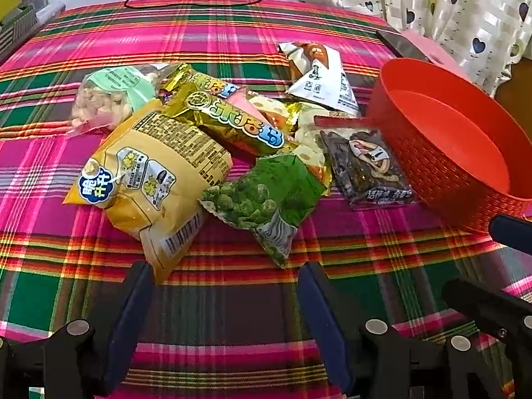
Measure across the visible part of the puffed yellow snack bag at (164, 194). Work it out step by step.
Physical size ≈ 7.8 cm
Endpoints: (101, 144), (202, 224)
Size in the image = √((202 - 101)² + (224 - 144)²) = 129 px
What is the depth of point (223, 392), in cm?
13.3
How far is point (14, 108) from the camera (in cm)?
28.9
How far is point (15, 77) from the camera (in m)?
0.337
